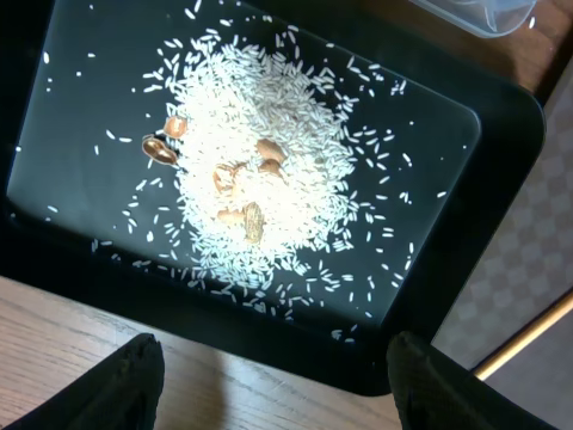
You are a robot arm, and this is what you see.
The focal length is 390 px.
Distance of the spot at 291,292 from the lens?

0.249 m

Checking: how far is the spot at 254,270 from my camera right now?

0.243 m

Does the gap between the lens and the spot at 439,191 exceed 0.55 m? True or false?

false

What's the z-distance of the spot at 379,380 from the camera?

0.235 m

